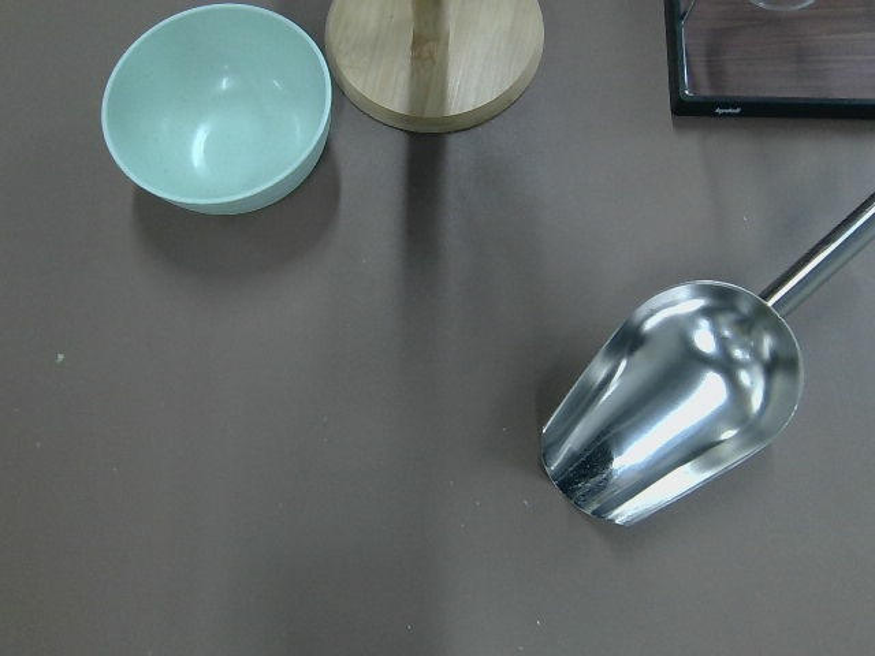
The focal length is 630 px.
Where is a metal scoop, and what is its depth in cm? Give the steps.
Position in the image: (693, 383)
Edges: (682, 284), (771, 438)
Span in the image = √((771 - 682)² + (438 - 284)²) = 178 px
Physical span ≈ 9.3 cm
Depth = focal length · physical span / span in the image = 630 · 9.3 / 178 = 32.9 cm
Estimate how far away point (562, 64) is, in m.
0.434
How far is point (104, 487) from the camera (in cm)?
36.9
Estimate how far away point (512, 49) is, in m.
0.425
